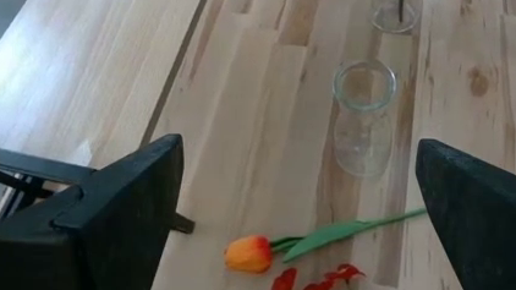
Along the gripper's pointing direction, would the vase at pixel [363, 81] lie beyond a 11 cm advance? True or false? Answer: True.
From the wrist camera view, is the vase at pixel [363, 81] on the gripper's left side? True or false? Answer: False.
